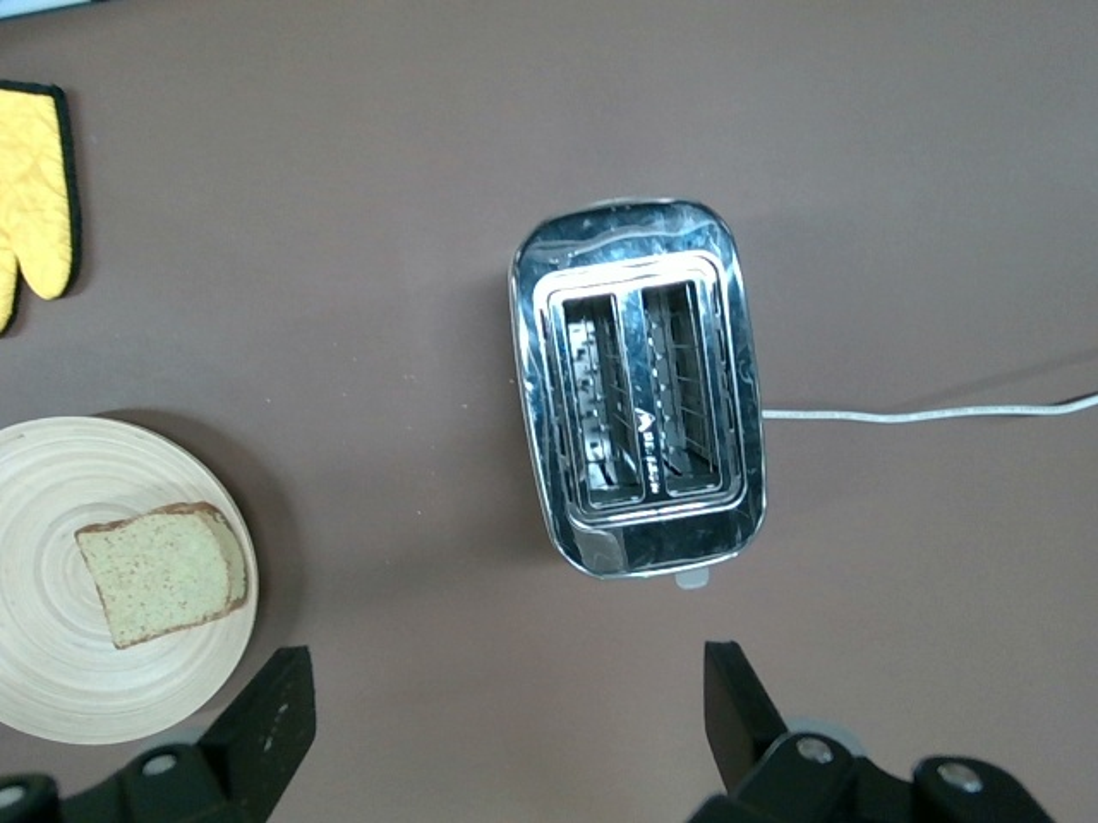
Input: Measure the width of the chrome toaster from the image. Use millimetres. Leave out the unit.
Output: 154
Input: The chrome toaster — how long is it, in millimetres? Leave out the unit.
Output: 247
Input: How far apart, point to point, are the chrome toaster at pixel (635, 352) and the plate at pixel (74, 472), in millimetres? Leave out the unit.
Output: 517
